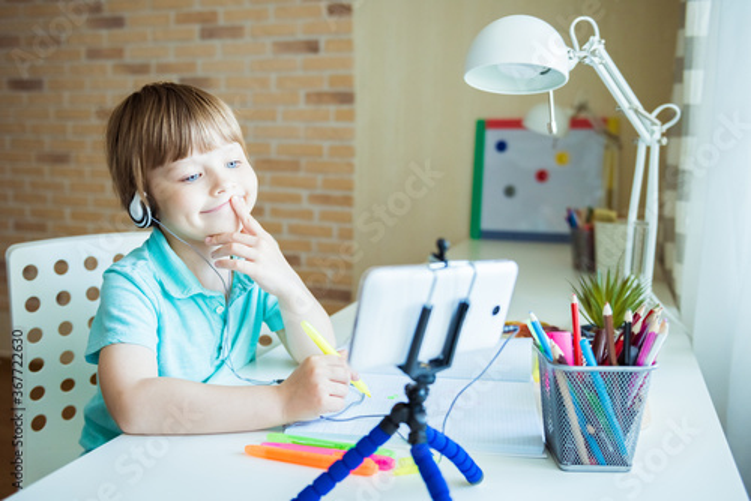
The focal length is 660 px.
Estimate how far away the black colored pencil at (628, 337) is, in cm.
73.0
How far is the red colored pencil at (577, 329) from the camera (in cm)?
73.8
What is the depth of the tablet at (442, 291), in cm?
58.7
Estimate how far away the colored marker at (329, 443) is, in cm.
75.0
